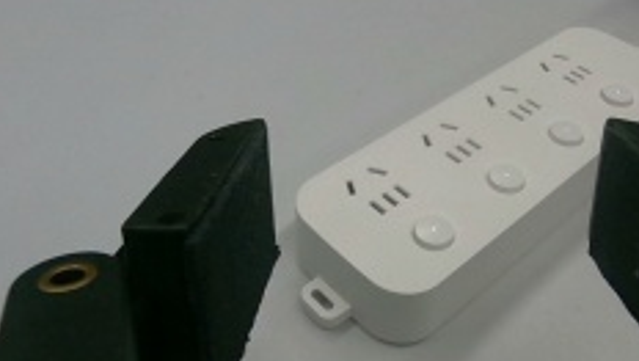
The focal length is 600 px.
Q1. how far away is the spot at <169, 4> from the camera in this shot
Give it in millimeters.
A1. It's 407 mm away.

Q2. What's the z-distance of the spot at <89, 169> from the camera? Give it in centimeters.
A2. 29.4 cm from the camera.

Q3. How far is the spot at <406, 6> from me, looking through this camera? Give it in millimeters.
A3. Estimated at 394 mm.

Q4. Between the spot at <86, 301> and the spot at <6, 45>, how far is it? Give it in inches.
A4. It comes to 13.9 in.

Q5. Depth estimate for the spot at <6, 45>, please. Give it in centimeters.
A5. 37.6 cm.

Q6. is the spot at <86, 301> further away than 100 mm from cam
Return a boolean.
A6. false

